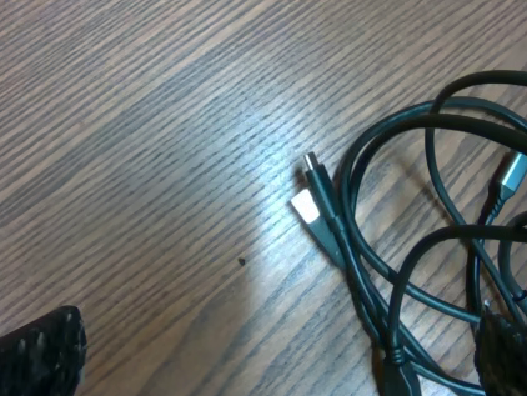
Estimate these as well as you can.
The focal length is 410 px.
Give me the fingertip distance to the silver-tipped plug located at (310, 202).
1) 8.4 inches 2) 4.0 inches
2)
